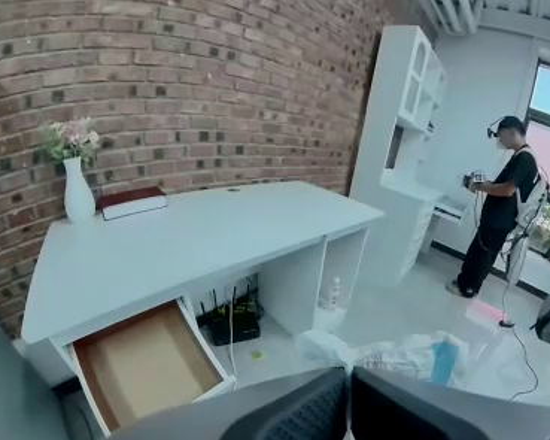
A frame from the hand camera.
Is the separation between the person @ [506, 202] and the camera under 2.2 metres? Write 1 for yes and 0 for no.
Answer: 1
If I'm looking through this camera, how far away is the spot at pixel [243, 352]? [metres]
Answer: 1.163 metres
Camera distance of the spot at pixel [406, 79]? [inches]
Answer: 55.8 inches
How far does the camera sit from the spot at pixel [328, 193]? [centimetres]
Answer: 130.6 centimetres
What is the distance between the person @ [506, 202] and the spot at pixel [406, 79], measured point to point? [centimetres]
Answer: 124.3 centimetres
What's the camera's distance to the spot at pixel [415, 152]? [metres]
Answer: 2.125 metres
